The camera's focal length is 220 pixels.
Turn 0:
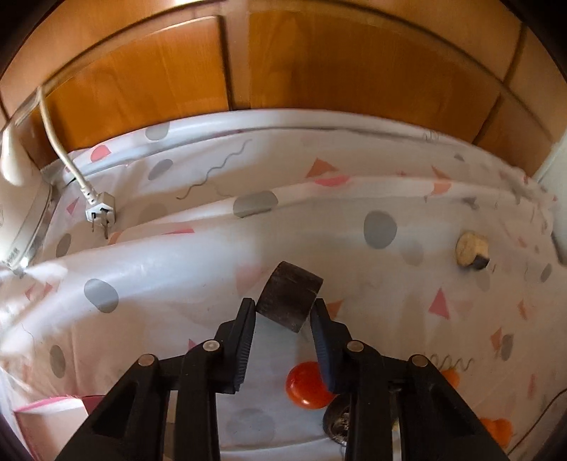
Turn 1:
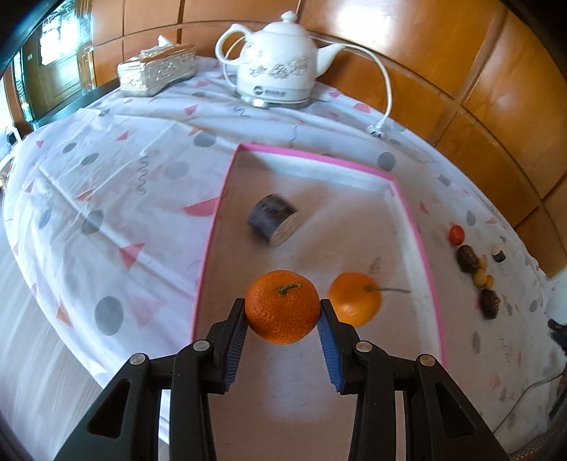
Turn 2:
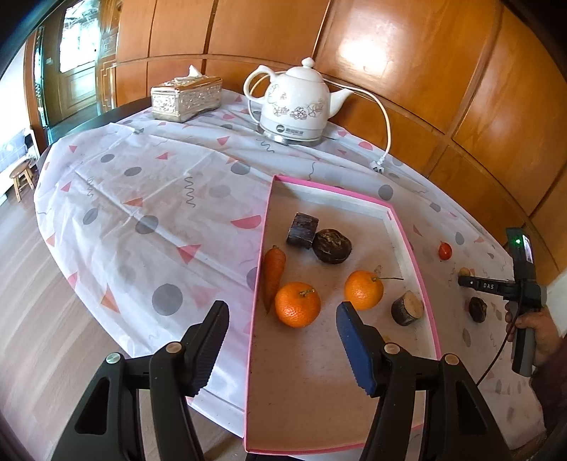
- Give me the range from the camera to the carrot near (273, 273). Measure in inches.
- 7.9 inches
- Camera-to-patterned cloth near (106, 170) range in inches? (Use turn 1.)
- 7.8 inches
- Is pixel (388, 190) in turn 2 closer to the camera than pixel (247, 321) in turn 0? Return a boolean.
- False
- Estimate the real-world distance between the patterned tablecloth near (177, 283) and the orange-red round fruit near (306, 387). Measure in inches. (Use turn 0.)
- 4.0 inches
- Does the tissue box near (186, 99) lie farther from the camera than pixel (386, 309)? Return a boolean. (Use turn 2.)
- True
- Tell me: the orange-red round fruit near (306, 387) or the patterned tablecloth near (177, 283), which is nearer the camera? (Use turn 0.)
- The orange-red round fruit
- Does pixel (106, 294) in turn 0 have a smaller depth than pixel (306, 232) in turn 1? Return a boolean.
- True
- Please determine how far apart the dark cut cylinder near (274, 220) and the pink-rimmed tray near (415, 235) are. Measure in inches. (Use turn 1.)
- 5.7 inches
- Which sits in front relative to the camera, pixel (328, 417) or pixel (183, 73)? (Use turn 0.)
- Pixel (328, 417)
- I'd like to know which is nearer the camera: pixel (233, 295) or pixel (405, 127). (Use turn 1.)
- Pixel (233, 295)
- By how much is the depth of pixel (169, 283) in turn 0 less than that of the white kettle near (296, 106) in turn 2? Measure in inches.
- 9.2 inches
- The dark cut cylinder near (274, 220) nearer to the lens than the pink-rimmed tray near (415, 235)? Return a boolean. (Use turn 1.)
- True
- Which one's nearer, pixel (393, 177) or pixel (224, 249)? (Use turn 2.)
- Pixel (224, 249)
